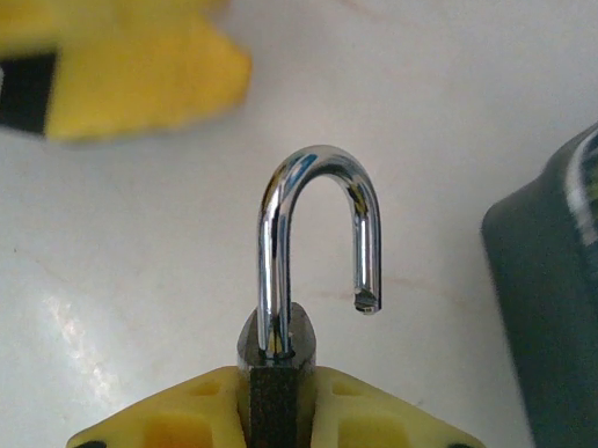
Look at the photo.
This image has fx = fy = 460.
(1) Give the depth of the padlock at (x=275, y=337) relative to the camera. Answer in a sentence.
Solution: From the look of it, the padlock at (x=275, y=337) is 3 inches from the camera.
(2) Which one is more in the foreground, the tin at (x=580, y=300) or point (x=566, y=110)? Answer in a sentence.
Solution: Measured from the camera, the closer of the tin at (x=580, y=300) and point (x=566, y=110) is the tin at (x=580, y=300).
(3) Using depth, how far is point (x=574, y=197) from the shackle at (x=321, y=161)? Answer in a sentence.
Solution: The direct distance between point (x=574, y=197) and the shackle at (x=321, y=161) works out to 2 inches.
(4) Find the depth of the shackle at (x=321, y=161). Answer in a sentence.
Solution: From where the picture was taken, the shackle at (x=321, y=161) is about 3 inches away.
